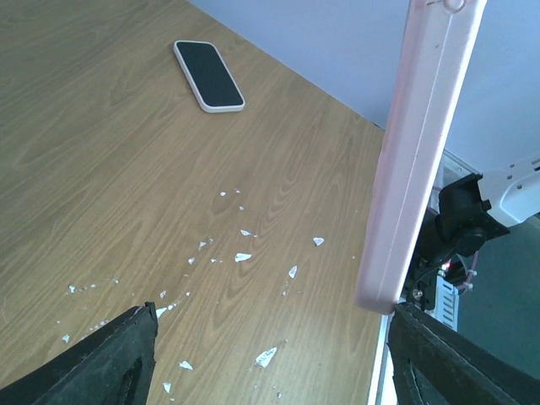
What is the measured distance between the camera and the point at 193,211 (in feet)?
1.359

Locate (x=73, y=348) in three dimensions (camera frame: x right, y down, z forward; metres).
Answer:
(-0.041, 0.030, 0.068)

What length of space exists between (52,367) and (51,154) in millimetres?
388

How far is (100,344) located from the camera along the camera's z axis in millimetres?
71

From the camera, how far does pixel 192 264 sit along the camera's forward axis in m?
0.380

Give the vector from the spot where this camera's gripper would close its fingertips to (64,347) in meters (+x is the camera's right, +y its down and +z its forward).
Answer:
(-0.184, 0.093, 0.199)

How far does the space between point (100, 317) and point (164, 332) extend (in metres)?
0.062

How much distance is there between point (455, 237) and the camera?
44.5 cm

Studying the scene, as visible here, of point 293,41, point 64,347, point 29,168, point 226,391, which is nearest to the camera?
point 64,347

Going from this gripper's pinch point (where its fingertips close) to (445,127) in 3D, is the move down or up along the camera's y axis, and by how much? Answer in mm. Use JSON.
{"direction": "up", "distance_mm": 52}

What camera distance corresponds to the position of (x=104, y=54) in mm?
483

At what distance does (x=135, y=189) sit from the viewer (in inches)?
15.66

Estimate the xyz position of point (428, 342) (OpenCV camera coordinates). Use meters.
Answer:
(0.036, 0.031, 0.074)

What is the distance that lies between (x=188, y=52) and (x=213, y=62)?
4.3cm

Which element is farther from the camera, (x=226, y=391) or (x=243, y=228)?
(x=243, y=228)

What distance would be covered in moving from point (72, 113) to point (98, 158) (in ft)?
0.241

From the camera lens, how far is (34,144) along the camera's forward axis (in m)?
0.374

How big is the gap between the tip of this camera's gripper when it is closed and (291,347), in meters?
0.310

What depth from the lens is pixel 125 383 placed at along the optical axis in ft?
0.271

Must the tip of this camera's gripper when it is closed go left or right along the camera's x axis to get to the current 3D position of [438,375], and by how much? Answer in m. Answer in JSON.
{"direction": "right", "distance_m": 0.036}

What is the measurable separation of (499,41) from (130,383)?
713 millimetres

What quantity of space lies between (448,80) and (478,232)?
0.424 metres

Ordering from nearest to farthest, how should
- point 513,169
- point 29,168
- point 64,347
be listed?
point 64,347, point 29,168, point 513,169

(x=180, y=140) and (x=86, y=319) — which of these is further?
(x=180, y=140)

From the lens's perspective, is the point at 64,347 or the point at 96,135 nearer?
the point at 64,347

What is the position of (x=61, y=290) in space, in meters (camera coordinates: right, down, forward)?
(-0.199, 0.081, 0.314)

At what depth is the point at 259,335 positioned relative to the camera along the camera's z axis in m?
0.369
